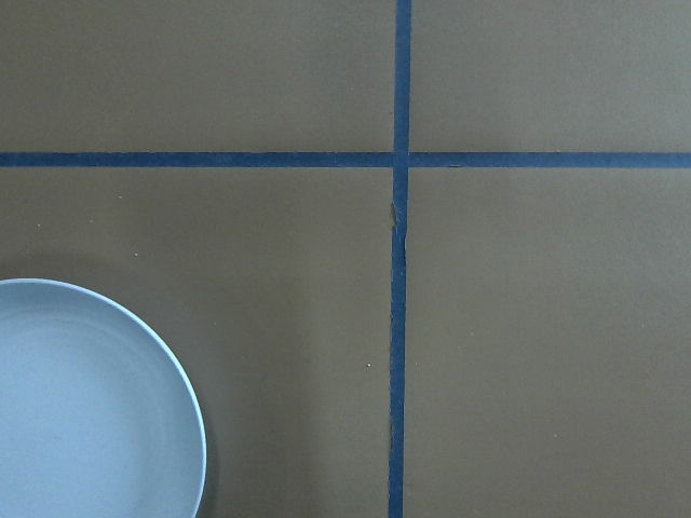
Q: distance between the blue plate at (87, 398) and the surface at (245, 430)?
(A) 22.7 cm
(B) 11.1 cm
B

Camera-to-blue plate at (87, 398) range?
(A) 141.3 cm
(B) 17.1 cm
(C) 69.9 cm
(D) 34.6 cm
D

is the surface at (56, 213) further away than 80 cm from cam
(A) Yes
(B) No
B

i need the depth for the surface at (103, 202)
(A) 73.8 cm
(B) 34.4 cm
B

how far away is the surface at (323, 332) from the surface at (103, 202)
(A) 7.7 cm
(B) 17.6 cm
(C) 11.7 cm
B

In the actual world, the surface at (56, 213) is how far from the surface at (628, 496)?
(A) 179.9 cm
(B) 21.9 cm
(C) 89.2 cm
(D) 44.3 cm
D

